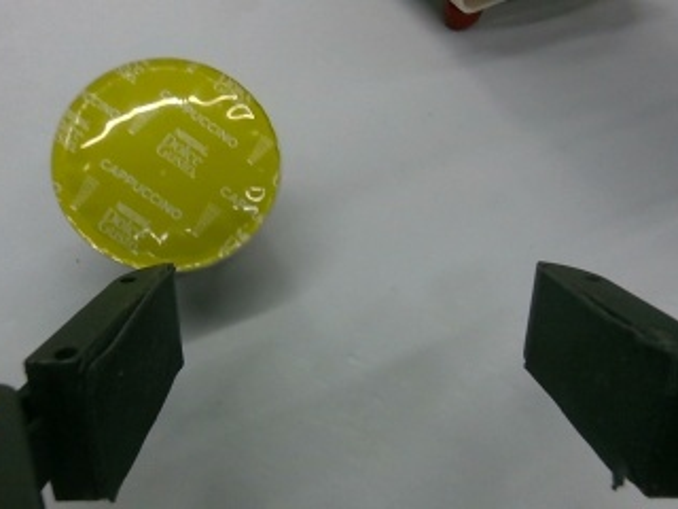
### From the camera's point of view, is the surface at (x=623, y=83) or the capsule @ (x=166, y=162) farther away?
the surface at (x=623, y=83)

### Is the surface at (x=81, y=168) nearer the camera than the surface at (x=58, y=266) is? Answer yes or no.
yes

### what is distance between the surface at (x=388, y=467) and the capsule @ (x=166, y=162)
8.9 cm

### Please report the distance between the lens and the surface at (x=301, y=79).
18.2 cm

